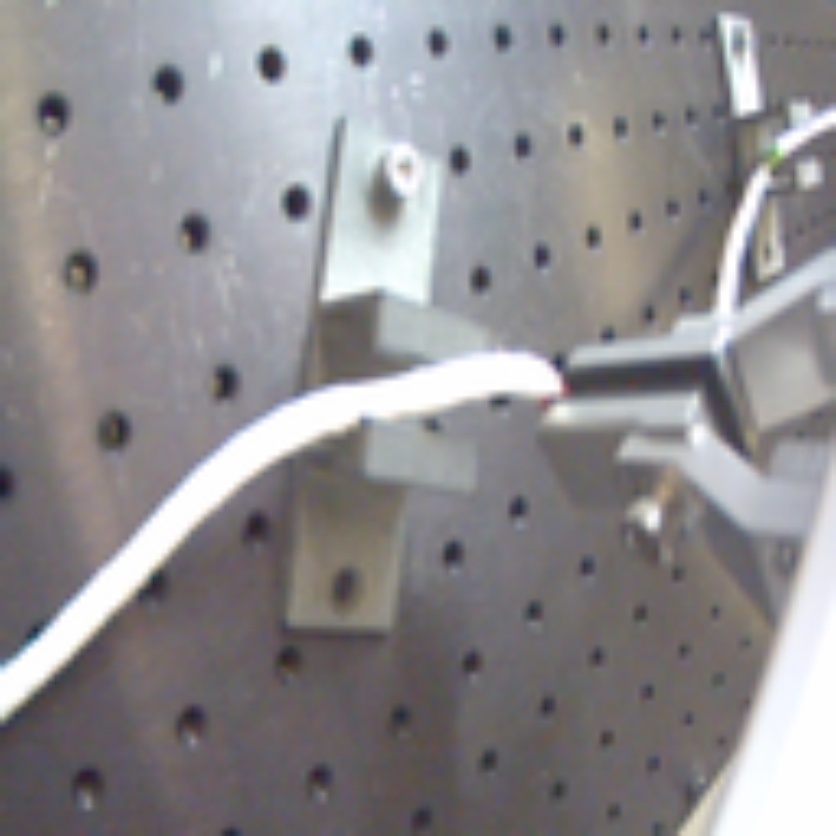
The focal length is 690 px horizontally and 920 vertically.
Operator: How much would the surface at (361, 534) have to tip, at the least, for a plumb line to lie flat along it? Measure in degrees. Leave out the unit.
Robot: 88
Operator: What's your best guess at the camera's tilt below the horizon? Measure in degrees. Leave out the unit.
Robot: 54
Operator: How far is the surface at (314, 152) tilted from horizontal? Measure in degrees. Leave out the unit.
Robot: 0
